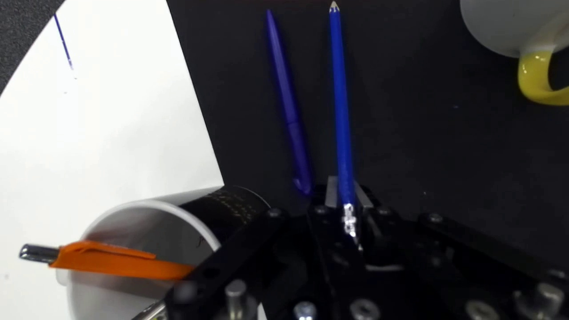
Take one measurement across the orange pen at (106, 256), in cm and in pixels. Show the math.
Real size ≈ 1.4 cm
Edge pixels: (104, 274), (108, 244)
Size in pixels = √((108 - 104)² + (274 - 244)²) = 30 px
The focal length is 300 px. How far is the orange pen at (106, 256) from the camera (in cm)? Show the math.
Depth = focal length × real size / size in pixels = 300 × 1.4 / 30 = 14.0 cm
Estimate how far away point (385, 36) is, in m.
0.21
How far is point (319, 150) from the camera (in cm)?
22.4
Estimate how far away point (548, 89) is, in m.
0.17
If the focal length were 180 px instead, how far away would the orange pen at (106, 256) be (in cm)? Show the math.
Depth = focal length × real size / size in pixels = 180 × 1.4 / 30 = 8.4 cm
